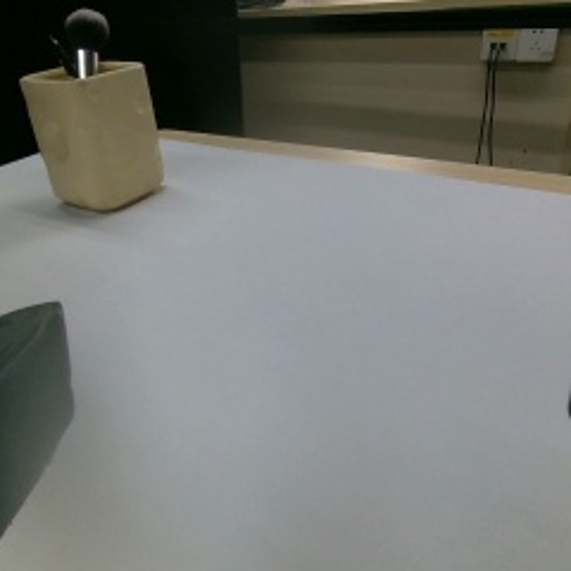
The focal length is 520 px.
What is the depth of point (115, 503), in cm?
19.2
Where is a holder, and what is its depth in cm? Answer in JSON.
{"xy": [93, 134], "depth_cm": 39.9}
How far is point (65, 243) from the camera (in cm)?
39.2
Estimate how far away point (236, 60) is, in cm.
142.4
